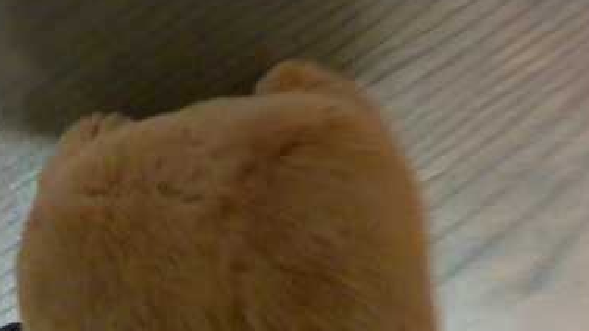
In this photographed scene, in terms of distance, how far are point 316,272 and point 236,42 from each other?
0.079m

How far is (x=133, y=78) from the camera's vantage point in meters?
0.133

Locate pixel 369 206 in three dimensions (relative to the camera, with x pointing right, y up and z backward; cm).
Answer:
(1.2, -0.7, -8.2)

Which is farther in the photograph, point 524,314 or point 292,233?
point 524,314

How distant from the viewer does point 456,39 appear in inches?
5.77

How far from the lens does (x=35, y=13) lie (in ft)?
0.409

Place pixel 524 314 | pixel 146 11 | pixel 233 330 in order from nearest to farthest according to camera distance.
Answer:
pixel 233 330 < pixel 146 11 < pixel 524 314

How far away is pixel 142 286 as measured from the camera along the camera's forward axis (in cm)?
7.6

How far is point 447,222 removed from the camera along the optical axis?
16.2cm

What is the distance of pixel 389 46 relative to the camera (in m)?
0.144

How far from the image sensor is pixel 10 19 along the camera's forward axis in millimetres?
124

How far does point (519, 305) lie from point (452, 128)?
0.230 feet

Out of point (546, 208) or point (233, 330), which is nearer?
point (233, 330)

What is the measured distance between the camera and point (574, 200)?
0.168m

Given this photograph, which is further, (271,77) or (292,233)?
(271,77)

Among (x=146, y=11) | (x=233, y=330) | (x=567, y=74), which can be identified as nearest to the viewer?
(x=233, y=330)

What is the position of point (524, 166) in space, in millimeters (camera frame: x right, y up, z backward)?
(72, 0, -161)

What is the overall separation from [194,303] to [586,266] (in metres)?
0.154

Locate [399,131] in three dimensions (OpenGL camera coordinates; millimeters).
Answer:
(31, 10, -151)

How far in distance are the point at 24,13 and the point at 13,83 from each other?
0.70 inches

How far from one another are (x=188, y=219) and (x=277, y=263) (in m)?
0.016

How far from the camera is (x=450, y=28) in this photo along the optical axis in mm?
146
